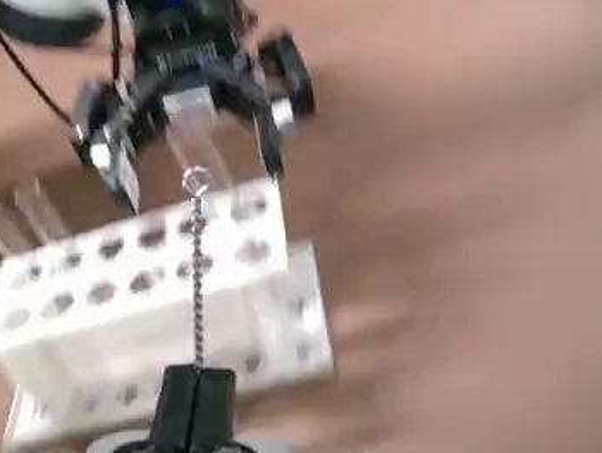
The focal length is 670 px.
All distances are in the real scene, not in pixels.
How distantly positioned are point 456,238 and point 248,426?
0.176 meters

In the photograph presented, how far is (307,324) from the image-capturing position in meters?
0.413

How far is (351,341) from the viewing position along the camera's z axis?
41.2cm

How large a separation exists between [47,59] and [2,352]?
2.028ft

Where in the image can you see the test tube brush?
(195, 267)

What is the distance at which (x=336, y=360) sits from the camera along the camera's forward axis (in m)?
0.407

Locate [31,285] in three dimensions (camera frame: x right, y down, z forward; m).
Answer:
(-0.159, 0.035, 0.385)

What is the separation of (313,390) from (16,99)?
2.021 feet

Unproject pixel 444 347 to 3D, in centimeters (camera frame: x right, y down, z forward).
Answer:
(8.0, 6.7, 39.2)

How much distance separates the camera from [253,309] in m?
0.405

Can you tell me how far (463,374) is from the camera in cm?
37.7

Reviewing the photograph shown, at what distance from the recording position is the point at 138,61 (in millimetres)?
390

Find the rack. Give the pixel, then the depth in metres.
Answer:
(136, 285), 0.366 metres

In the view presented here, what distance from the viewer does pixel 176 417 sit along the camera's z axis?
0.128 m

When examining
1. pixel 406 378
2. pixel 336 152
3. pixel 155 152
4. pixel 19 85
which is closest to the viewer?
pixel 406 378

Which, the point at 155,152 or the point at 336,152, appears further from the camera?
the point at 155,152

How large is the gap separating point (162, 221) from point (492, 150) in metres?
0.246

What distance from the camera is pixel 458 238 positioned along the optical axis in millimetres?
443

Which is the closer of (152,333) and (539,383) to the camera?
(539,383)
